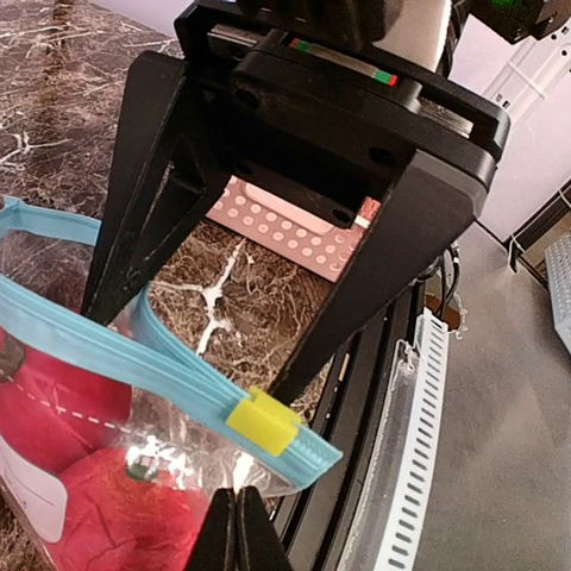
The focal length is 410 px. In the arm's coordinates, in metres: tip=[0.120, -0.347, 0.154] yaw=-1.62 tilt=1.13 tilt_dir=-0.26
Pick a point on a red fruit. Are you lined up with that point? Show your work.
Red fruit: pixel (56, 409)
Spot straight below the gripper: (133, 530)
Offset right in the picture ≈ -0.047 m
Offset up in the picture ≈ 0.022 m
Picture right, in the arm's axes = (cos(yaw), sin(yaw)) = (cos(-1.62), sin(-1.62)) = (-0.049, -0.999)
Picture up, in the arm's axes = (-sin(yaw), cos(yaw)) = (0.999, -0.049)
Move = offset right × picture right + offset up × picture up = -0.047 × (-0.049, -0.999) + 0.022 × (0.999, -0.049) = (0.024, 0.046) m
New position = tip + move = (0.120, -0.347) + (0.024, 0.046) = (0.144, -0.301) m
Distance to move = √(0.024² + 0.046²) = 0.052 m
Lined up (within 0.02 m)? 0.052 ≥ 0.02, so no
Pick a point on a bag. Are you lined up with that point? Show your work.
Bag: pixel (110, 433)
Spot straight below the gripper: (133, 530)
Offset right in the picture ≈ -0.032 m
Offset up in the picture ≈ 0.017 m
Picture right, in the arm's axes = (cos(yaw), sin(yaw)) = (cos(-1.62), sin(-1.62)) = (-0.049, -0.999)
Picture up, in the arm's axes = (-sin(yaw), cos(yaw)) = (0.999, -0.049)
Move = offset right × picture right + offset up × picture up = -0.032 × (-0.049, -0.999) + 0.017 × (0.999, -0.049) = (0.019, 0.031) m
New position = tip + move = (0.120, -0.347) + (0.019, 0.031) = (0.139, -0.316) m
Distance to move = √(0.019² + 0.031²) = 0.036 m
Lined up (within 0.02 m)? 0.036 ≥ 0.02, so no
